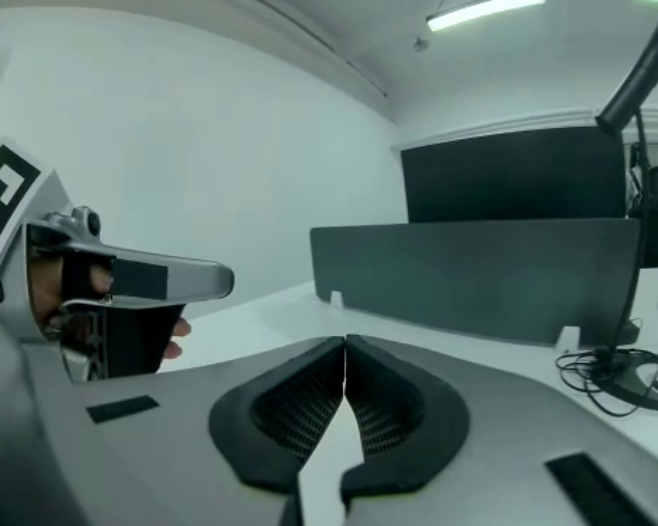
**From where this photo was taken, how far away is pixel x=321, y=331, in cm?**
Roughly 54.3 centimeters.

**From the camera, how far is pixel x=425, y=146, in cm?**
Roughly 49.9 centimeters from the viewpoint.

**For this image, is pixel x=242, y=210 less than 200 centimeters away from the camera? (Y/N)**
Y.

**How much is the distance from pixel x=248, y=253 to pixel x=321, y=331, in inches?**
Straight line: 42.6 inches.

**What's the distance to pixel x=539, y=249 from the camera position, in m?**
About 0.275 meters.

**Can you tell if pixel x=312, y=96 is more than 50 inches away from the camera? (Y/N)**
Y.

